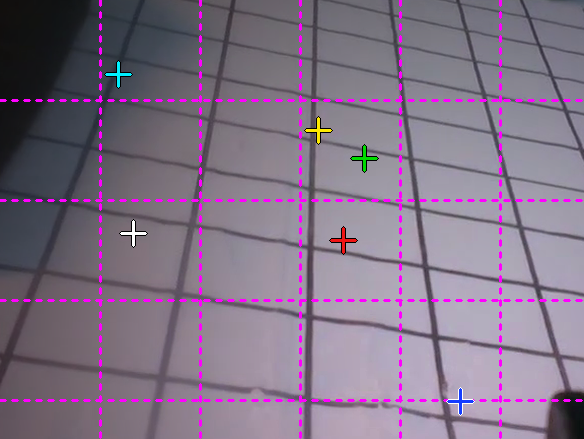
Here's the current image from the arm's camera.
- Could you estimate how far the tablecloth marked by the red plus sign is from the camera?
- Seen from the camera, the tablecloth marked by the red plus sign lies at a depth of 37.7 cm.
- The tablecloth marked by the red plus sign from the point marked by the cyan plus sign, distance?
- Taking depth into account, the tablecloth marked by the red plus sign and the point marked by the cyan plus sign are 14.3 cm apart.
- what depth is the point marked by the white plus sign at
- The camera is separated from the point marked by the white plus sign by 35.4 cm.
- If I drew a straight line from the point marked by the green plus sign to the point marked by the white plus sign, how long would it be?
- The straight-line distance between the point marked by the green plus sign and the point marked by the white plus sign is 12.4 cm.
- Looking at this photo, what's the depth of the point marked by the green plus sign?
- The estimated depth of the point marked by the green plus sign from the camera is 42.8 cm.
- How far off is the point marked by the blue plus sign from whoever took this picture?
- The point marked by the blue plus sign has a depth from the camera of 31.7 cm.
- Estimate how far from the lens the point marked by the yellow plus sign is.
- The distance between the lens and the point marked by the yellow plus sign is 43.9 cm.
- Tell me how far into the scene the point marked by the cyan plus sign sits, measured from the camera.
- The camera depth at the point marked by the cyan plus sign is 44.1 cm.
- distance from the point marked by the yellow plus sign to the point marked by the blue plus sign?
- The segment joining the point marked by the yellow plus sign and the point marked by the blue plus sign has a length of 16.8 cm.
